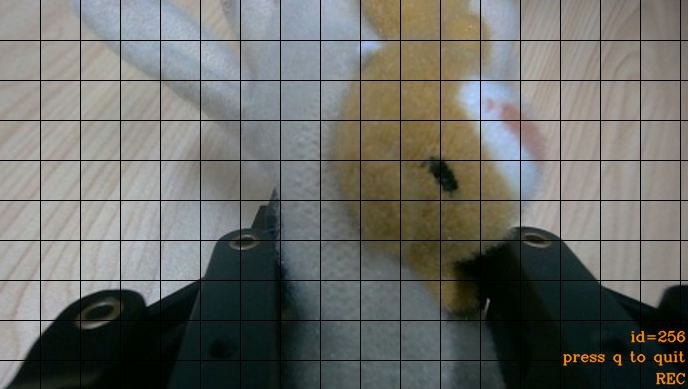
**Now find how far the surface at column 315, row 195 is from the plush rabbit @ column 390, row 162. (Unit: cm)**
1.6

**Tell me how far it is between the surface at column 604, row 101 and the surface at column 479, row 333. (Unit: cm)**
13.5

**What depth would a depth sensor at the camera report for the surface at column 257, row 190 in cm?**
12.8

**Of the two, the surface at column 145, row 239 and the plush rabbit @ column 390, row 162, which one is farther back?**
surface at column 145, row 239

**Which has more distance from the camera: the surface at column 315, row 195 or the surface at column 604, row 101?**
surface at column 604, row 101

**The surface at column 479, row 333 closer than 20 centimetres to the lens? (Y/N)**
Y

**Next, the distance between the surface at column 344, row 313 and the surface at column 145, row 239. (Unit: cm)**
8.5

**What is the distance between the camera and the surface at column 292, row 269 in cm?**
7.1

